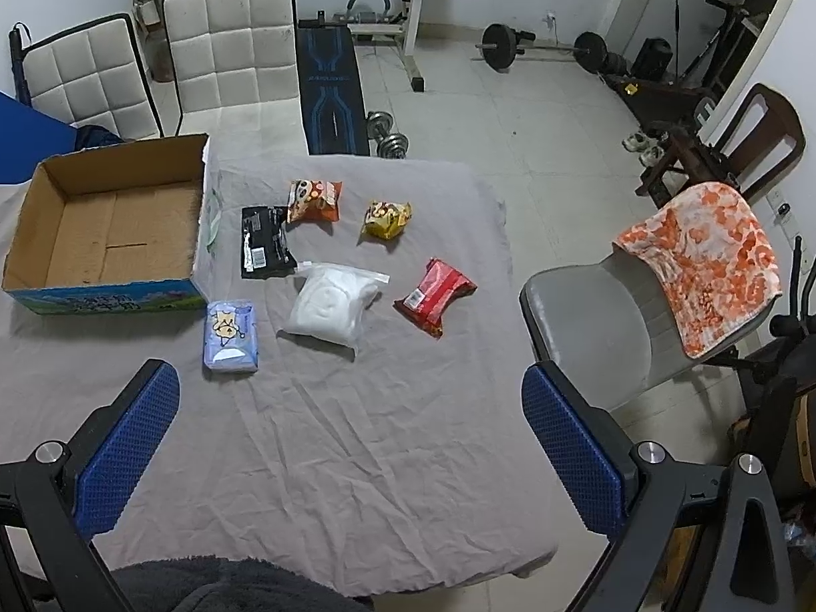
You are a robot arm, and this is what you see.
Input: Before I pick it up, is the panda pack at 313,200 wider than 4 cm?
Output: Yes.
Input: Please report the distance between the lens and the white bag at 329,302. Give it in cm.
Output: 57.7
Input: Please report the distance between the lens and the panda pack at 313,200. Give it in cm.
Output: 65.8
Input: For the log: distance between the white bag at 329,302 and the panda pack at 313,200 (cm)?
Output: 17.4
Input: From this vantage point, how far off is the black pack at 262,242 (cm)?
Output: 64.2
